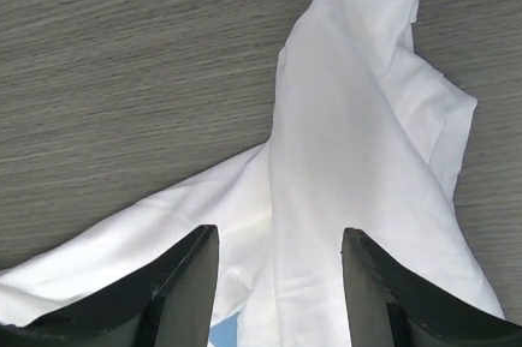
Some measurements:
Q: How much reach is still needed along the approach axis to get level with the cloth at (363, 150)? Tell me briefly.
A: About 0.041m.
Q: In the left-right direction, how far is the cloth at (363, 150) from the fingers? Tell me briefly.
A: Approximately 0.032m to the right.
